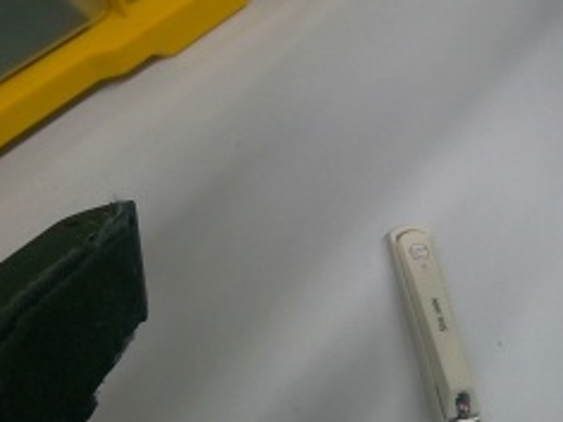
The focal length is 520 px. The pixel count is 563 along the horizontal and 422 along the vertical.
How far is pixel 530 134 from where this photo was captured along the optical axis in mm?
218

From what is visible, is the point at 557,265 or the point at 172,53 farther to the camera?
the point at 172,53

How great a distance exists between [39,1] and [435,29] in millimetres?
173

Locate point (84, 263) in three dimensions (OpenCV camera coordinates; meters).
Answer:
(-0.026, 0.007, 0.074)

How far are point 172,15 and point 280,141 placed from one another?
0.070 meters

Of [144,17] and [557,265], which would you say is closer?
[557,265]

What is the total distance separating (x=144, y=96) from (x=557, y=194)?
18.0 cm

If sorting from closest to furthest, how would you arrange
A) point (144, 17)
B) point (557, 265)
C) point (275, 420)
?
point (275, 420)
point (557, 265)
point (144, 17)

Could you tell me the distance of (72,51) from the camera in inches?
8.25

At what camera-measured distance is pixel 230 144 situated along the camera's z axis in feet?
0.714

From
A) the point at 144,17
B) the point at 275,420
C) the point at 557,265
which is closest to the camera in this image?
the point at 275,420

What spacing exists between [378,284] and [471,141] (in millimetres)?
80

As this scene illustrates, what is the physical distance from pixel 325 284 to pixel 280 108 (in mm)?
82

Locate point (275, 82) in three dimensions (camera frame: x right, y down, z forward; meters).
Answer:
(-0.002, -0.058, 0.233)

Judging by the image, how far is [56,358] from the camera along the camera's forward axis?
6.9 cm

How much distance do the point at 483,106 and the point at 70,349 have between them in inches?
8.11

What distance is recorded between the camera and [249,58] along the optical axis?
0.240 metres

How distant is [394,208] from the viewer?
0.663 feet

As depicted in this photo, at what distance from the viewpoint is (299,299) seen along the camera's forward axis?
0.186m

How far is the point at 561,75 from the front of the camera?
234 mm

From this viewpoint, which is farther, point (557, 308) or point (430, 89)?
point (430, 89)

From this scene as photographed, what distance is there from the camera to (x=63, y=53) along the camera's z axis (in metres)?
0.209

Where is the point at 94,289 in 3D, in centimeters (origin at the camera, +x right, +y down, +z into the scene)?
(-2.5, 1.1, 7.6)
